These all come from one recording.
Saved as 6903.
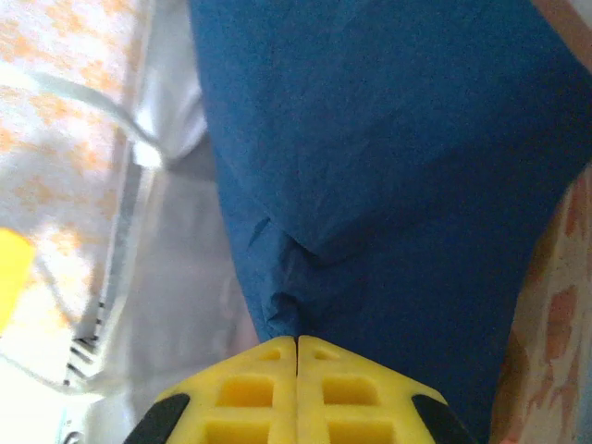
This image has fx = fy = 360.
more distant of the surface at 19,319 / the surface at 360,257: The surface at 19,319.
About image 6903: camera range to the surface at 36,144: 56.7 centimetres.
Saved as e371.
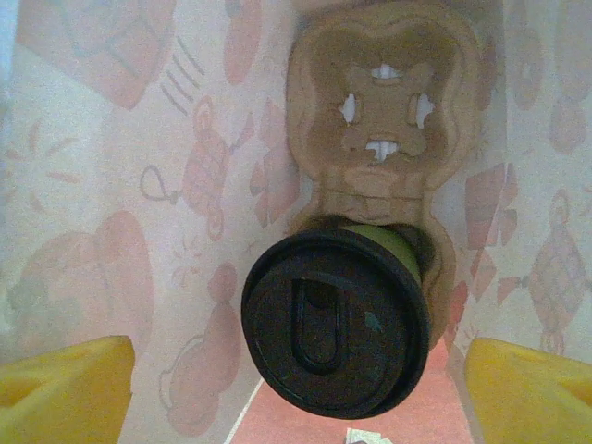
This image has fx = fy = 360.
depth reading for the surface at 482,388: 8.7 centimetres.
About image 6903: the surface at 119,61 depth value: 65.6 centimetres.
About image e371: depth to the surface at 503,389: 7.9 centimetres.
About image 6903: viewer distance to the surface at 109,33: 63.7 centimetres.
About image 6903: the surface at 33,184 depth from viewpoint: 57.1 centimetres.
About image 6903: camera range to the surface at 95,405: 58.4 centimetres.
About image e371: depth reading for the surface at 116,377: 8.6 centimetres.
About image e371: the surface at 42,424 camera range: 6.3 centimetres.
